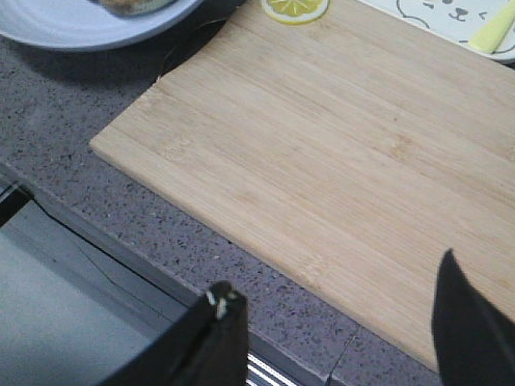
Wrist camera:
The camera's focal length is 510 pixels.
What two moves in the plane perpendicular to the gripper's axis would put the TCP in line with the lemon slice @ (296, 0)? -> left by 3.2 cm; up by 5.7 cm
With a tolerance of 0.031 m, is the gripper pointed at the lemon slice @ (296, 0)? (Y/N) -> N
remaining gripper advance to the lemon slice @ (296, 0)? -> 37.0 cm
